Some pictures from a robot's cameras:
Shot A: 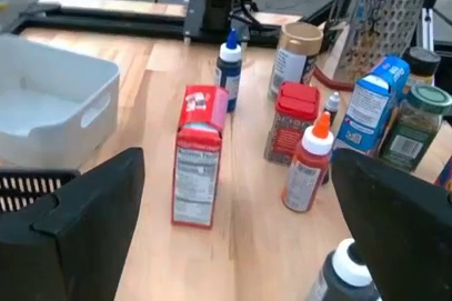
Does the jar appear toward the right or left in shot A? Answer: right
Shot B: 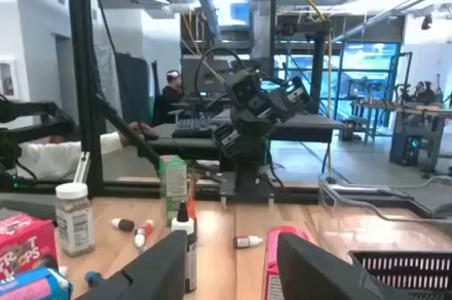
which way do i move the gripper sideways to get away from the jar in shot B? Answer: right
